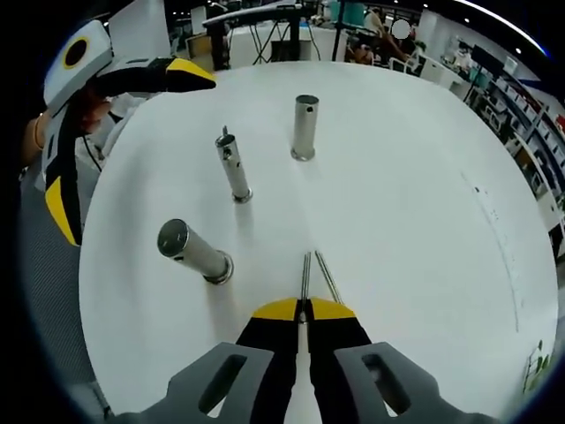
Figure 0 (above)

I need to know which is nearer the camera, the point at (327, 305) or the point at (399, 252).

I'd say the point at (327, 305).

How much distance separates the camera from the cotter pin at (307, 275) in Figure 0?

That's 13.1 centimeters.

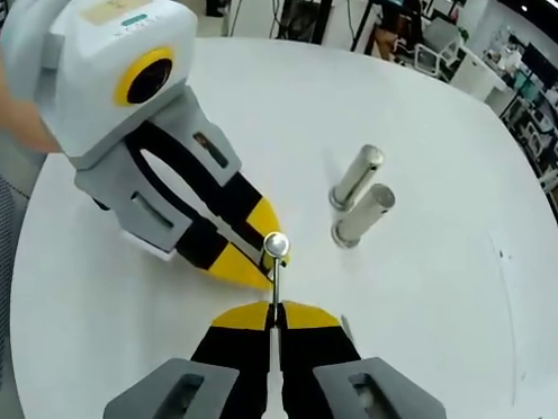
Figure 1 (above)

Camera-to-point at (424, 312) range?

17.6 centimeters from the camera.

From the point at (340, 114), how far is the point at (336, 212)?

Around 14.9 centimeters.

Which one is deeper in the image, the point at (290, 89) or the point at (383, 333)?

The point at (290, 89), it's more distant.

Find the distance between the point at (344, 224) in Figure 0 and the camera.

Somewhere near 15.2 centimeters.

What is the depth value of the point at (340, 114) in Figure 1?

The depth is 28.6 centimeters.

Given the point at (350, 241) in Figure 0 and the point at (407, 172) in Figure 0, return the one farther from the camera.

My answer is the point at (407, 172) in Figure 0.

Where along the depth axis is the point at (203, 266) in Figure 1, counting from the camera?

Close to 11.9 centimeters.

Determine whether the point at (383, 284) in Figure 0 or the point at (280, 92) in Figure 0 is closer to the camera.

The point at (383, 284) in Figure 0, I think.

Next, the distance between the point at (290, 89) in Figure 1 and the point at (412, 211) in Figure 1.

21.9 centimeters or so.

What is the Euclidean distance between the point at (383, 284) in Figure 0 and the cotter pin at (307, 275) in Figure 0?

My estimate is 6.1 centimeters.

